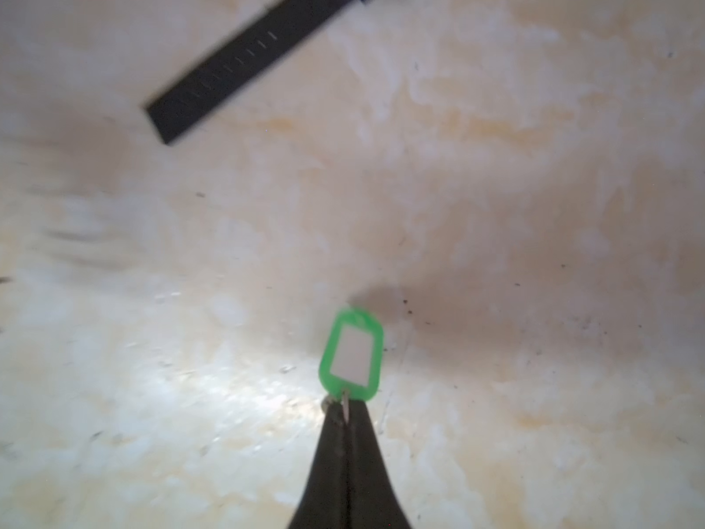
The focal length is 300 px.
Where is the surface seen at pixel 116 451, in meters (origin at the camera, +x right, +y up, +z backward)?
(-0.116, -0.086, -0.145)

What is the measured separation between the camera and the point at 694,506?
0.504ft

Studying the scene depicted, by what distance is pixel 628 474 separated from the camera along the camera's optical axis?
0.151 meters

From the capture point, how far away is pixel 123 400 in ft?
0.469

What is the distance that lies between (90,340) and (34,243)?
0.050m

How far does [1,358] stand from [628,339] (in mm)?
303

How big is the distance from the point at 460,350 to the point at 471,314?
0.056 feet

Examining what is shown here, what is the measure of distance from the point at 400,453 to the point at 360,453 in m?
0.090

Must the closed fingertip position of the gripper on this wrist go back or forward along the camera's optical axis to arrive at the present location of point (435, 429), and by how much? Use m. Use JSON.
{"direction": "forward", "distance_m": 0.052}

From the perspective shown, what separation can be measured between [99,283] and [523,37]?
0.225m

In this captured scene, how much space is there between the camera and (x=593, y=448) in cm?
15.0

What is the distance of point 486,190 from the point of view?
0.457ft

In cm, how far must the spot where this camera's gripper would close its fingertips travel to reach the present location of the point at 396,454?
7.0

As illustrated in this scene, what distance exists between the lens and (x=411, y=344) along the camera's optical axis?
0.144 metres

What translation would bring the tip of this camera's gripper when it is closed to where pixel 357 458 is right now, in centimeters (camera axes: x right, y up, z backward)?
(0.4, 0.6, 2.5)

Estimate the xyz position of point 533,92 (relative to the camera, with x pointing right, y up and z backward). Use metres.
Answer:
(0.083, 0.074, -0.136)

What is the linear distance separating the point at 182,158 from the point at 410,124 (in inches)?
4.20

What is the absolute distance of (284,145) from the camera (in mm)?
136

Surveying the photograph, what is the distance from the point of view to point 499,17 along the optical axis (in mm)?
133

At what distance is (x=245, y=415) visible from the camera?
0.475 ft

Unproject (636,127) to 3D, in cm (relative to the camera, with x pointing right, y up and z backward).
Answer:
(13.0, 5.9, -13.8)

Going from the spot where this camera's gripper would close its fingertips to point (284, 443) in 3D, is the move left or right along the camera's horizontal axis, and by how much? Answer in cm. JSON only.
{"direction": "left", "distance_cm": 3.0}
